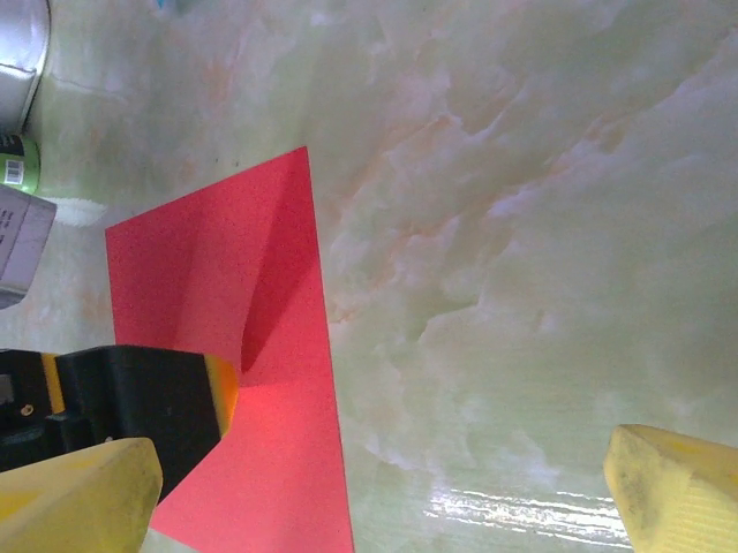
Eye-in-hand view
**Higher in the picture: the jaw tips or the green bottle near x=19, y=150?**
In the picture, the green bottle near x=19, y=150 appears higher than the jaw tips.

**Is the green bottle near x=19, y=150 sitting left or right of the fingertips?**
Left, as far as I can tell.

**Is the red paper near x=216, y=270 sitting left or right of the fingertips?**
Left, as far as I can tell.

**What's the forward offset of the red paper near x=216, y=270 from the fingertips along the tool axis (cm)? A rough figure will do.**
Still 14 cm.

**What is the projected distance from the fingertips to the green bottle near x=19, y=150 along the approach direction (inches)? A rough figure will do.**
12 in along the approach axis.

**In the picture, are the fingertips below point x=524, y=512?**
No.

